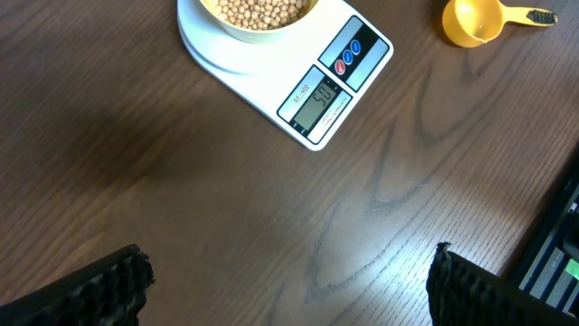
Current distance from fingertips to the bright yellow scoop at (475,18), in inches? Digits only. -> 15.0
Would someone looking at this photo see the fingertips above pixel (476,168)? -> no
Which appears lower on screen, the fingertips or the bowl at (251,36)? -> the fingertips
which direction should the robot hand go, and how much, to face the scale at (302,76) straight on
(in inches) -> right by 0.4, up by 0.7
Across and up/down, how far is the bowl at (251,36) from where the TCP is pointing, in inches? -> left by 1.4, up by 2.3
